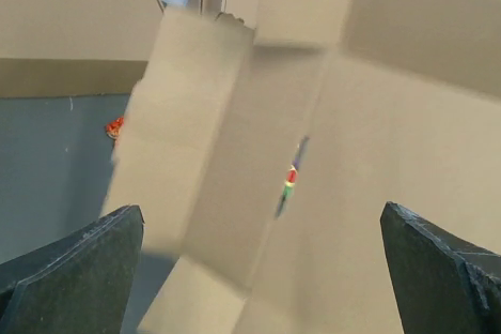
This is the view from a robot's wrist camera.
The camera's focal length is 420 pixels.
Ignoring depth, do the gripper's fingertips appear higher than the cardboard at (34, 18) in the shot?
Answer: no
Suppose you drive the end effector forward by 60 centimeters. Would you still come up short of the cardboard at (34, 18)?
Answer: no
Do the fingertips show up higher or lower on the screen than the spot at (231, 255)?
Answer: higher
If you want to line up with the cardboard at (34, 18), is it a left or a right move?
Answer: left
